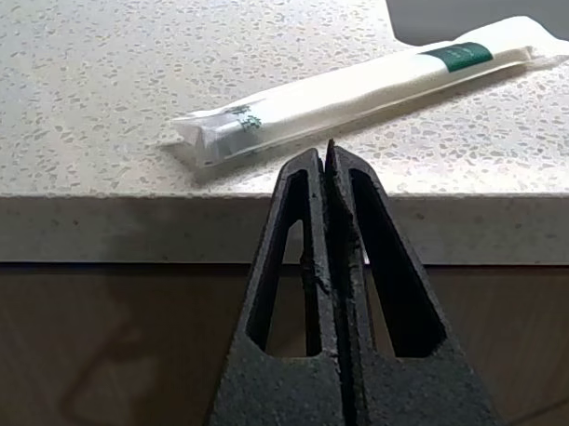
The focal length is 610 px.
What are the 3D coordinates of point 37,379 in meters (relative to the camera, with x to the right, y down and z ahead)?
(-0.150, 0.101, 0.365)

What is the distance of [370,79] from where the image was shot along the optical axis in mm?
286

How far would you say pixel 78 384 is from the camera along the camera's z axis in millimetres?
365

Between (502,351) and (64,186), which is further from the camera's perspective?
(502,351)

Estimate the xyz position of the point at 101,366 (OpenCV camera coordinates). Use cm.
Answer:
(-10.5, 8.8, 34.7)

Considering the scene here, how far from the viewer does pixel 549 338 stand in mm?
327

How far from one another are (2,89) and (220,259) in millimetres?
154

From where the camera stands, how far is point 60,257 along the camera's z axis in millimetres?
271

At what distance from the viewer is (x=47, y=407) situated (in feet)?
1.281

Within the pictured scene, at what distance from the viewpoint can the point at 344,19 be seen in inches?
14.32

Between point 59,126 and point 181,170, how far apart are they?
0.240ft

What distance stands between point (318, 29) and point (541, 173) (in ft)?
0.547

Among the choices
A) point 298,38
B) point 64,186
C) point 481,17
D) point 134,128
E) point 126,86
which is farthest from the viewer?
point 481,17

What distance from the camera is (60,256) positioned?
27.0 centimetres

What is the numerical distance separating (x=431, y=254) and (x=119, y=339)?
0.175 m

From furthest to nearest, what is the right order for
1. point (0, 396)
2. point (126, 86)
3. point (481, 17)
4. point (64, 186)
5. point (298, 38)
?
1. point (481, 17)
2. point (0, 396)
3. point (298, 38)
4. point (126, 86)
5. point (64, 186)

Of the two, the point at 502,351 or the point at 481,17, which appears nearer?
the point at 502,351

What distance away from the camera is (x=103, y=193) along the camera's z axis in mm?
248

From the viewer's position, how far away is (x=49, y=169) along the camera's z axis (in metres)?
0.261

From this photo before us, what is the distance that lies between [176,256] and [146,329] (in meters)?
0.070

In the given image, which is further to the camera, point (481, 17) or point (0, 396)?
point (481, 17)

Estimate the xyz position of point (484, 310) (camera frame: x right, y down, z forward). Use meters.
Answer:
(0.102, 0.050, 0.311)

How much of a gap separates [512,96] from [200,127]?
151mm
